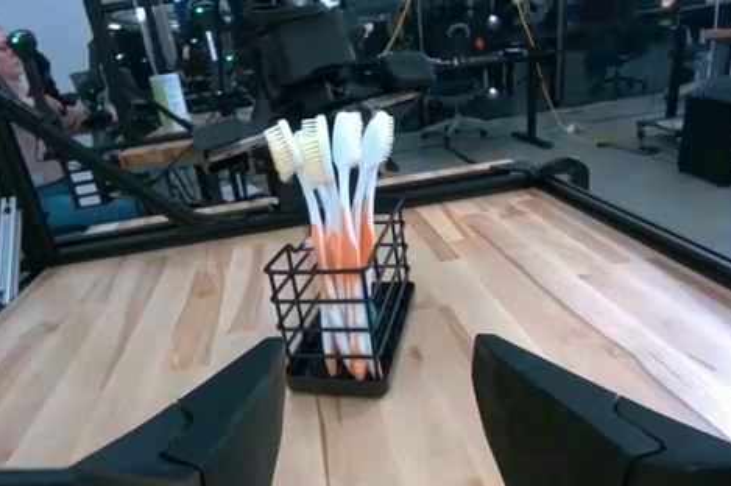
gripper lateral delta to the basket near (351, 383)	3 mm to the left
TCP vertical move in camera frame for the basket near (351, 383)	down
